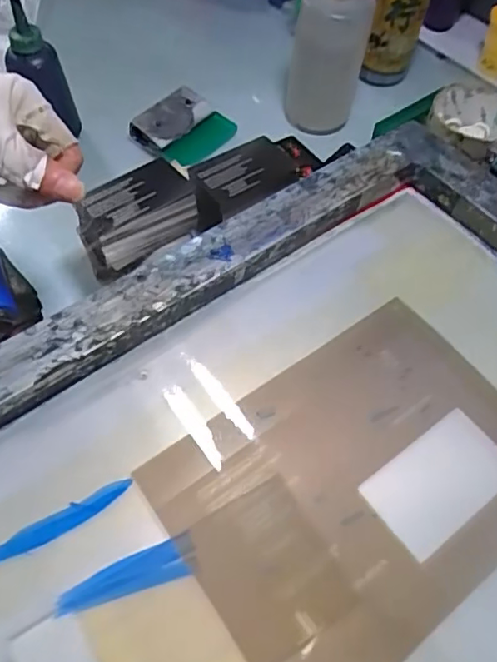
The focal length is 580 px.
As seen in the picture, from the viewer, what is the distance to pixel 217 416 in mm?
365

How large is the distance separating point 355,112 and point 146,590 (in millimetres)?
621

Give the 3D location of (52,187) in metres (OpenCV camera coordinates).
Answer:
(-0.123, -0.090, 0.357)

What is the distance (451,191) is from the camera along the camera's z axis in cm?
45.8

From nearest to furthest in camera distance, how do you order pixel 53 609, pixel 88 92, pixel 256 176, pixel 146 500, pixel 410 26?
pixel 53 609
pixel 146 500
pixel 256 176
pixel 410 26
pixel 88 92

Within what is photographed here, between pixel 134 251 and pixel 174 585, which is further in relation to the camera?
pixel 134 251

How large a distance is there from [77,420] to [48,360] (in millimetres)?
42

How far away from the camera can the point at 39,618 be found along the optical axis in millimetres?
304

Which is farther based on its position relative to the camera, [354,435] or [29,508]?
[354,435]

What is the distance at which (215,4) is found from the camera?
0.81 metres

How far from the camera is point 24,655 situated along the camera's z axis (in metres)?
0.29

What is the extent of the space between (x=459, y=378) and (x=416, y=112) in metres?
0.30

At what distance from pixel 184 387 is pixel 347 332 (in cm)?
11.8

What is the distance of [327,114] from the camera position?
68.0 centimetres

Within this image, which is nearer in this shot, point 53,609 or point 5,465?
point 53,609

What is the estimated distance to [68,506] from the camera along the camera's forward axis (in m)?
0.33

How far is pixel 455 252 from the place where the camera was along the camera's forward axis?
44.1 cm

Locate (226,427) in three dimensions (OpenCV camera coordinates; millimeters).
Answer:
(-14, 60, 364)

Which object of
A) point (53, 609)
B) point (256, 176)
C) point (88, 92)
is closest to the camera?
point (53, 609)

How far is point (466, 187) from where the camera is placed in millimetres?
453

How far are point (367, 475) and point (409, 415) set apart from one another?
0.161ft

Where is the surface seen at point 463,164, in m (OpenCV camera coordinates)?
(0.174, -0.135, 0.471)

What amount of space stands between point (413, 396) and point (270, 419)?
0.09 m
